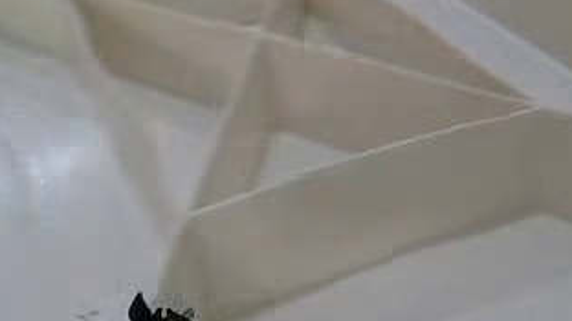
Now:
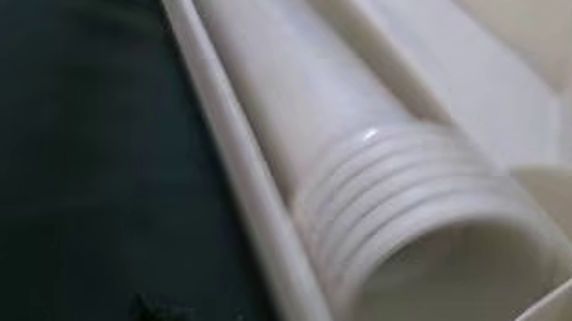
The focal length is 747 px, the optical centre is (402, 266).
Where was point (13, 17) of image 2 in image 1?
out of view
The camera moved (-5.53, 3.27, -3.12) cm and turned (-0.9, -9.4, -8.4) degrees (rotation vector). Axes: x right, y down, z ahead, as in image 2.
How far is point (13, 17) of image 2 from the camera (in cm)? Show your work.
Same point in image 1: out of view, so can't triangulate
Depth by eye ≈ 30.9 cm
